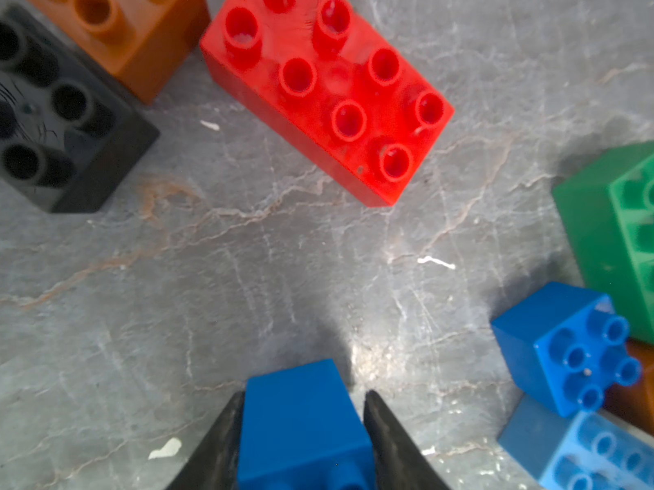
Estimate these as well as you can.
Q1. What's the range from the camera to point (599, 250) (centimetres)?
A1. 11.2 cm

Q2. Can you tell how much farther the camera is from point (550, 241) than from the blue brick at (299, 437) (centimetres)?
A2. 5.1 cm

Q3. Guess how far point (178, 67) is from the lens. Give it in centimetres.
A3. 7.9 cm

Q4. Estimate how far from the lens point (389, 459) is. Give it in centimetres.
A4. 6.8 cm

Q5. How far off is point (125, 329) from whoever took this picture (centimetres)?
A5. 8.4 cm

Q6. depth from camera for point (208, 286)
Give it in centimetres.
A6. 8.9 cm

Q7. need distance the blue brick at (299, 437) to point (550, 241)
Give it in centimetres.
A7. 11.9 cm

